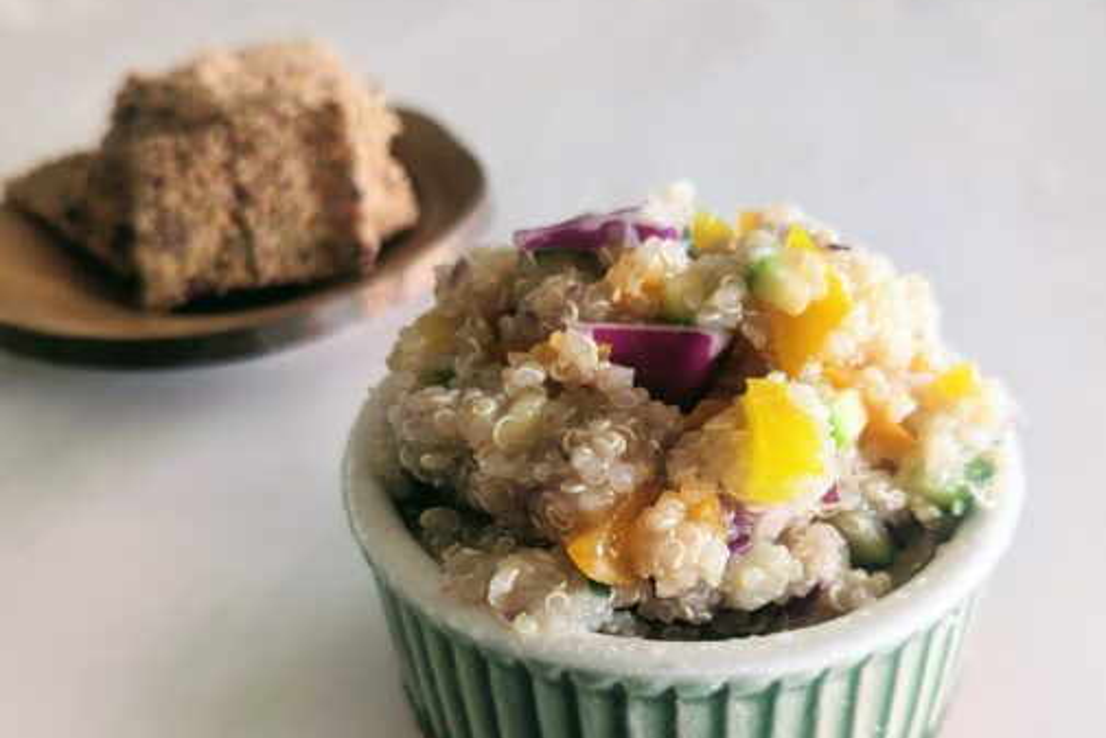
Q1. How long does the diced red onion @ x=594, y=233 measure from end to end? [inches] Tell me briefly.
A1. My estimate is 1 inch.

Q2. gripper aperture needed for the quinoa salad? [inches] Tell me briefly.
A2. 3 inches wide.

